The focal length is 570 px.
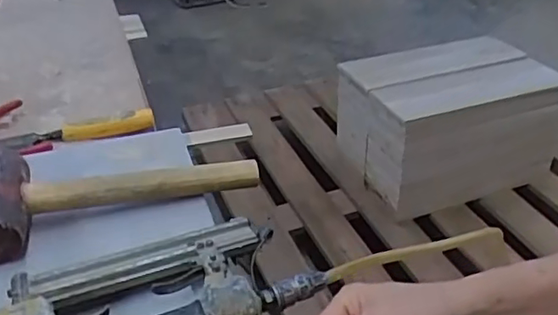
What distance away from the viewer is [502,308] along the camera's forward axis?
402 millimetres

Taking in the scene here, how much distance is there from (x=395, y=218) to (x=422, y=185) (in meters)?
0.10

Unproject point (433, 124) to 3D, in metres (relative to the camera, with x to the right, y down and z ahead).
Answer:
(0.333, -0.071, 1.222)

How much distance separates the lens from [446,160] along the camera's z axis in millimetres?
1296

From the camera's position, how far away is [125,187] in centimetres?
56.6

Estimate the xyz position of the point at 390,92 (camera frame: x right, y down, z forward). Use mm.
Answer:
(257, -151, 1310)

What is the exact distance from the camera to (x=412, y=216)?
1.35m

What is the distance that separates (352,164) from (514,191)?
0.42 meters

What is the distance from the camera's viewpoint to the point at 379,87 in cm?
132.0

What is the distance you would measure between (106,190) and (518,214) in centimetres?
119.0

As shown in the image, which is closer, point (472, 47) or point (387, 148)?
point (387, 148)

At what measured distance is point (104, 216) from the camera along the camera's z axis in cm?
57.9

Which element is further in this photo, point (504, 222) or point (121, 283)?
point (504, 222)

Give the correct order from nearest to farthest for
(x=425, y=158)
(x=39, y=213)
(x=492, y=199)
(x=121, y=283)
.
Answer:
1. (x=121, y=283)
2. (x=39, y=213)
3. (x=425, y=158)
4. (x=492, y=199)

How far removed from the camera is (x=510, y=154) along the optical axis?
1407mm

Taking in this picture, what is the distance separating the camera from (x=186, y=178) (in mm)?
582

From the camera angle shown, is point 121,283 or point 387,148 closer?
point 121,283

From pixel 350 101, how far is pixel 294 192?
262 mm

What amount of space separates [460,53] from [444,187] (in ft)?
1.20

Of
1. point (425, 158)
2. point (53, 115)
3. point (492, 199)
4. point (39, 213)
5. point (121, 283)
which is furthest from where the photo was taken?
point (492, 199)

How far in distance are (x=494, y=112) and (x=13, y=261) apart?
1.08 metres

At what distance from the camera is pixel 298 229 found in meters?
1.38

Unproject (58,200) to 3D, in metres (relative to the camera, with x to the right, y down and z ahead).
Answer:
(-0.211, 0.041, 0.547)
